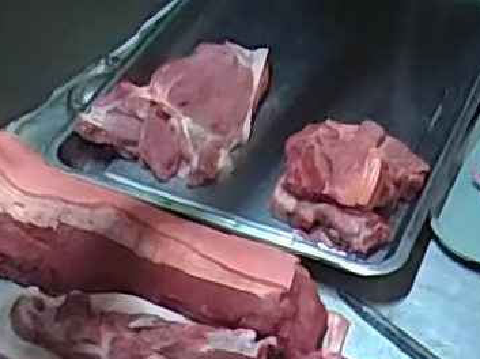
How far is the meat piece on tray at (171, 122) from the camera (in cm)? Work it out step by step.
Opposite edges: (75, 120), (253, 120)
Real size ≈ 20.0 cm
Size in the image = 253 - 75 = 178 px
Focal length ≈ 810 px
Depth = focal length * real size / size in the image = 810 * 20.0 / 178 = 91.0 cm
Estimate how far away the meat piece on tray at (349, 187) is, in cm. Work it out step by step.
Opposite edges: (285, 143), (393, 213)
Real size ≈ 13.2 cm
Size in the image = sqrt((393 - 285)^2 + (213 - 143)^2) = 129 px
Depth = focal length * real size / size in the image = 810 * 13.2 / 129 = 82.9 cm
